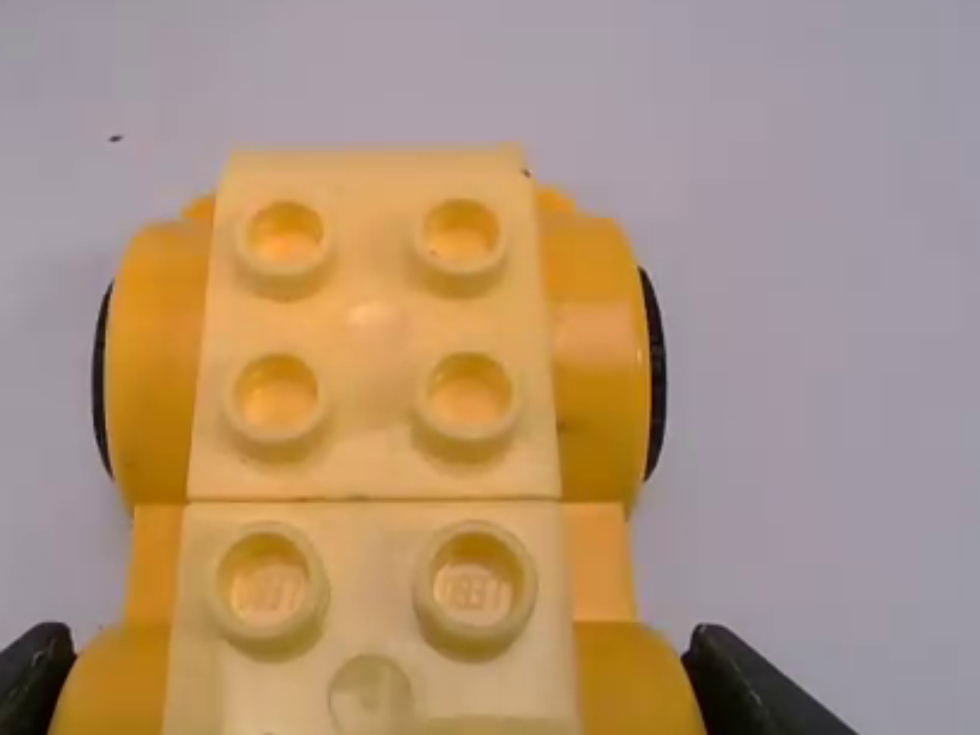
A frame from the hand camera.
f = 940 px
The picture puts the yellow taxi seen at (374, 324) at a depth of 8 cm.
The end effector points straight at the yellow taxi seen at (374, 324) after shifting 0 cm to the right and 4 cm up.
